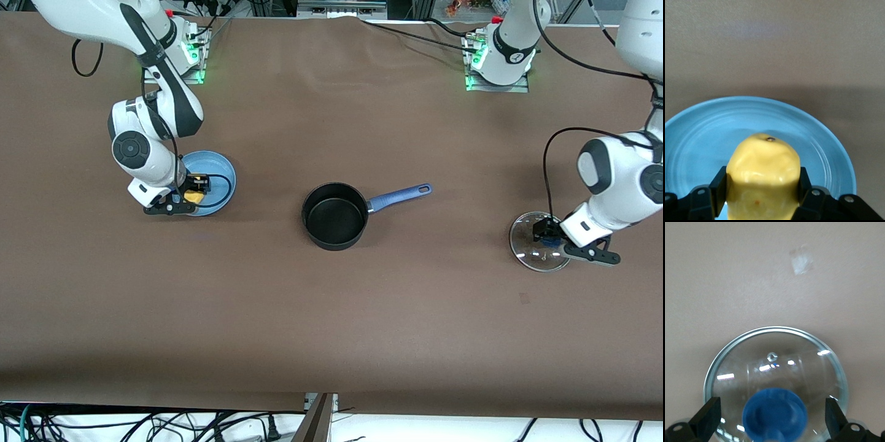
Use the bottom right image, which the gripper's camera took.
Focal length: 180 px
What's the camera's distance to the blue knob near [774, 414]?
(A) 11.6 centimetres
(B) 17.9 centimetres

B

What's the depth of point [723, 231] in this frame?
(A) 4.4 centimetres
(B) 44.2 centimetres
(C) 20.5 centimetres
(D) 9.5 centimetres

C

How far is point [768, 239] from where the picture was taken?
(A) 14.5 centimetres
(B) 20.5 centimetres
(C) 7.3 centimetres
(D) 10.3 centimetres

B

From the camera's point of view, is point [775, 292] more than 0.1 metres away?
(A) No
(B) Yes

B

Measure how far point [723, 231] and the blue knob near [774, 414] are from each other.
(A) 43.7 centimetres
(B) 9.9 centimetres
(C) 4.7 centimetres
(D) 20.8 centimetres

D

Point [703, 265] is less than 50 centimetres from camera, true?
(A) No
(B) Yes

B

